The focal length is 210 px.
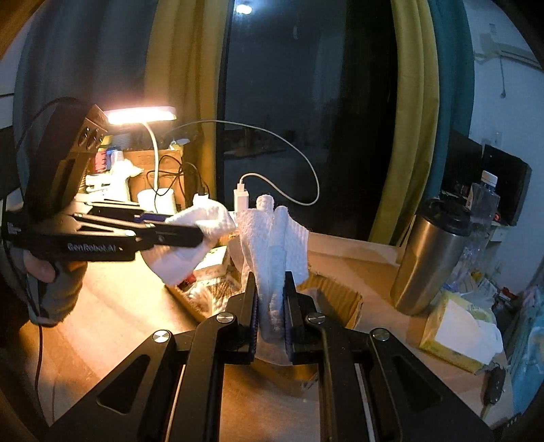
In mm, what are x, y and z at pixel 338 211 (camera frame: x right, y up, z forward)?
(312, 48, 897)

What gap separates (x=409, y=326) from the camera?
0.230 metres

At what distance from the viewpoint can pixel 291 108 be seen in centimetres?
70.7

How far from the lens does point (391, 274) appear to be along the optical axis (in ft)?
1.104

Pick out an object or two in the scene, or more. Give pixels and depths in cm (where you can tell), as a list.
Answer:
- steel tumbler (432, 261): 20.5 cm
- crumpled white paper towel (272, 238): 11.6 cm
- box (336, 299): 23.3 cm
- yellow tissue pack (456, 333)
- lit desk lamp (142, 115): 25.3 cm
- worktop (112, 306): 23.5 cm

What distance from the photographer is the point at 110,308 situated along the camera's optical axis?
23.1 centimetres

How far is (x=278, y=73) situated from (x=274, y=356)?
82.7cm

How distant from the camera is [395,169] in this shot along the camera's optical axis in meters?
0.687

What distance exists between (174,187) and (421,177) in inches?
34.95

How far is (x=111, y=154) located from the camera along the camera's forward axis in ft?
1.182

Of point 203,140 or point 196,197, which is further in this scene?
point 203,140

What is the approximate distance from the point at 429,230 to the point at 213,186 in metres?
0.533

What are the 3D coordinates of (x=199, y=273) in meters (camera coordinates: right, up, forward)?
(-0.098, -0.072, 0.277)

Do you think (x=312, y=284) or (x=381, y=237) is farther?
(x=381, y=237)

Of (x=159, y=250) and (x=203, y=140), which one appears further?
(x=203, y=140)

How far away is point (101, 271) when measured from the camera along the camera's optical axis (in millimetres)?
293

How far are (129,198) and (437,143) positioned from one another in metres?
1.098

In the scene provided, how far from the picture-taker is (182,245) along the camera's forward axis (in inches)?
6.37
